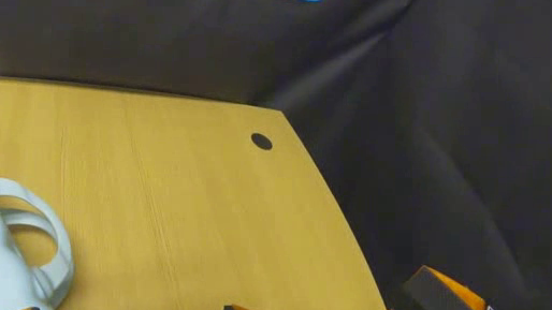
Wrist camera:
### the depth at the wooden table at (x=180, y=211)? Round it. Write numbers in words.
fifty centimetres

### the depth at pixel (x=342, y=196)? Round it. Write numbers in words.
ninety centimetres

### the depth at pixel (x=360, y=101)? Round it. Write numbers in words.
ninety-five centimetres

### the depth at pixel (x=380, y=4)? Round it. Write numbers in words.
seventy-seven centimetres

### the depth at pixel (x=229, y=195)? Round it. Write numbers in words.
fifty-eight centimetres

